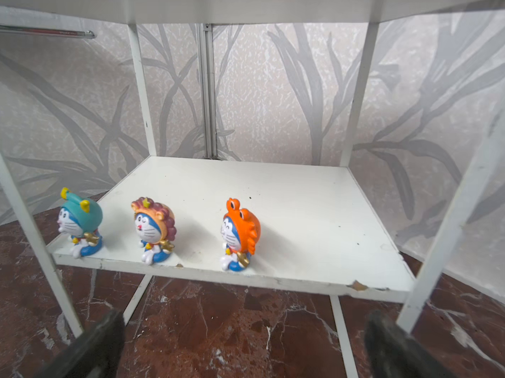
Question: If the blue hat were packed so it is in the same image column as the orange figurine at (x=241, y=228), would that mean pushing it right?
(a) no (b) yes
Answer: b

Question: Is the horizontal gap from the blue hat to the right edge bigger than half the image width?
(a) yes (b) no
Answer: a

